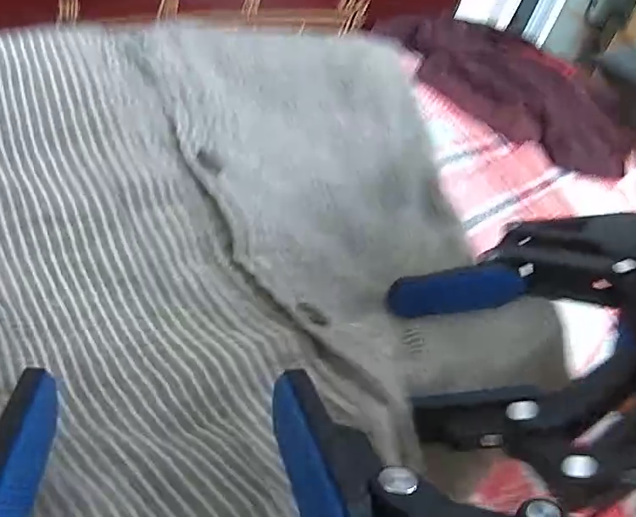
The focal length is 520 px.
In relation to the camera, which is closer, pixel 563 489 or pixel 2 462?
pixel 2 462

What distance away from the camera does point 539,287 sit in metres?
0.221

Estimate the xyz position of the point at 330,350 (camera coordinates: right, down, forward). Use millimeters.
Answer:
(5, 31, 177)

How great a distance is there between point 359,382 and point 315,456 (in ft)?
0.280

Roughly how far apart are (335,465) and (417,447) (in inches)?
4.15

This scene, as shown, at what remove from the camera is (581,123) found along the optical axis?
17.88 inches

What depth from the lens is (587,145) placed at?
1.489 ft

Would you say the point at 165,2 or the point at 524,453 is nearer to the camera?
the point at 524,453

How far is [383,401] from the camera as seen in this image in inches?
6.83

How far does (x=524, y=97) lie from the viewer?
432 mm

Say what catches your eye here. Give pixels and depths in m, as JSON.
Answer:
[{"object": "dark maroon garment", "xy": [523, 92], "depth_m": 0.434}]

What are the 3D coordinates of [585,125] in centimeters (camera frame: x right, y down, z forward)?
(27.3, -12.4, 45.7)

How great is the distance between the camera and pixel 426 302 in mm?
224

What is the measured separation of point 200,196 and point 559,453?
0.528ft

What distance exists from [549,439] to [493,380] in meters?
0.050

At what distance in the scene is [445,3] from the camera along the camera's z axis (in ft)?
1.808

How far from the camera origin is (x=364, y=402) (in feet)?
0.564
